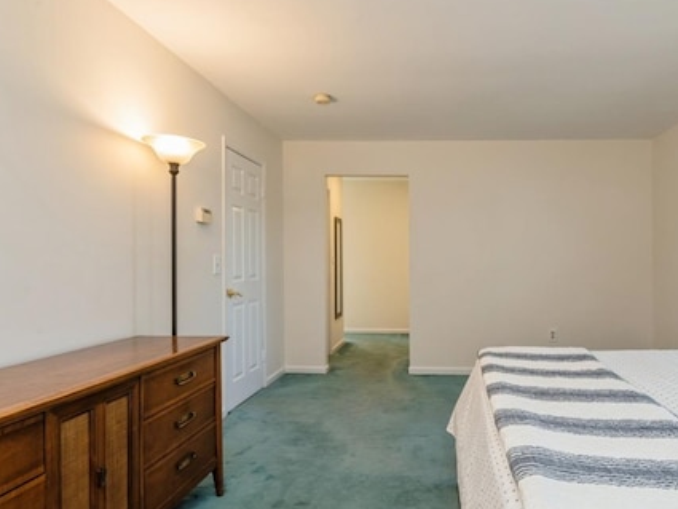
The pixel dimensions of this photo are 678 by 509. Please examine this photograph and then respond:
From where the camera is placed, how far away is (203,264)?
3.23 metres

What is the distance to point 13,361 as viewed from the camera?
1818 millimetres

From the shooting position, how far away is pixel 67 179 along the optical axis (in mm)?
2128

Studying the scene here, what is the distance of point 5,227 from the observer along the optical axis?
6.01ft

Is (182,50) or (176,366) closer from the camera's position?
(176,366)

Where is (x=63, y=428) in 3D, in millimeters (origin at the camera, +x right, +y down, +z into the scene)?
(-790, 514, 1413)

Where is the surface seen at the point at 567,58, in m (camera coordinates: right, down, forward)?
(1.43, -1.22, 2.64)

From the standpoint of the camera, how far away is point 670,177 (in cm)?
387

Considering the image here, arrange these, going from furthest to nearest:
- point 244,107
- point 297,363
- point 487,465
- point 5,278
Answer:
point 297,363
point 244,107
point 5,278
point 487,465

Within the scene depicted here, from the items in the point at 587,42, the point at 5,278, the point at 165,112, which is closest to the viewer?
the point at 5,278

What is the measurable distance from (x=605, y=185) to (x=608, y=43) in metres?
2.31

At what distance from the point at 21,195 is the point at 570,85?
127 inches

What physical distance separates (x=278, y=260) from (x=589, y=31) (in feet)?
11.2

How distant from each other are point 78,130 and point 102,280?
68 centimetres

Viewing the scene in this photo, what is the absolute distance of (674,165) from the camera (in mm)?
3818

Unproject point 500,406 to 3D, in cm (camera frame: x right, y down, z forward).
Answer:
(54, 51, 138)

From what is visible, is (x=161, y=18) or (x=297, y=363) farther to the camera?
(x=297, y=363)

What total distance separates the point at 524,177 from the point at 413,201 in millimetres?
1191

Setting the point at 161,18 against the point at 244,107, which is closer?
the point at 161,18

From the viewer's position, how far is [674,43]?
7.83ft

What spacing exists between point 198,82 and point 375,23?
141 centimetres

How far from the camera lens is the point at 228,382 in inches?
141

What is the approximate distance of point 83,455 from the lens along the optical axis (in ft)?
4.91
